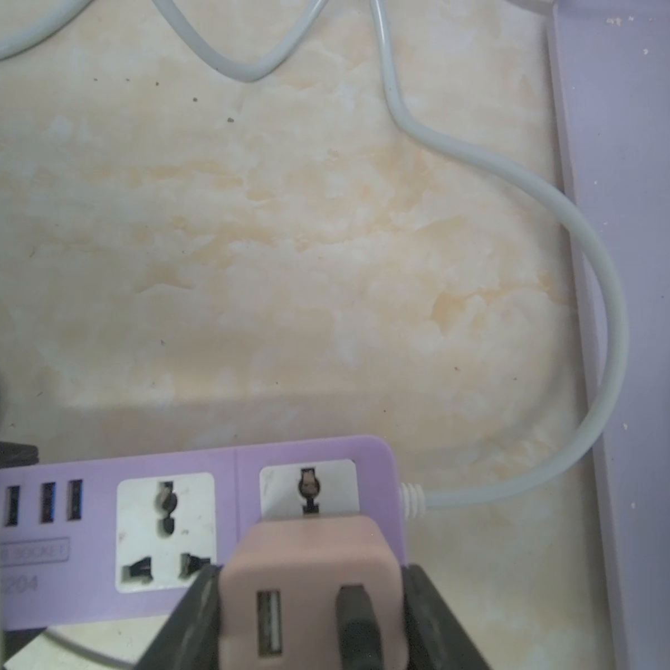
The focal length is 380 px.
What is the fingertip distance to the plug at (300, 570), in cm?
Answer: 1.7
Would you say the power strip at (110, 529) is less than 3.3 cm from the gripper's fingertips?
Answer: No
